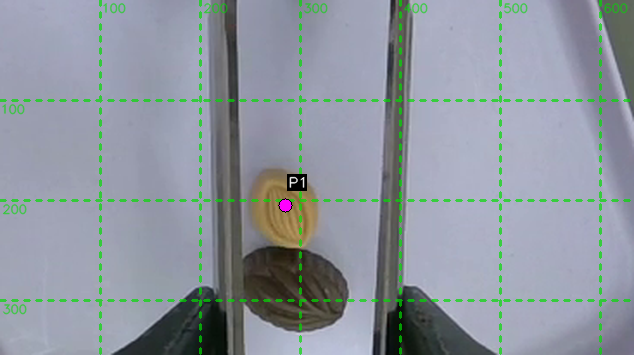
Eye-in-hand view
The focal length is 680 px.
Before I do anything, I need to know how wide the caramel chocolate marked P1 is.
0.020 m
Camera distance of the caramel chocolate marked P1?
0.203 m
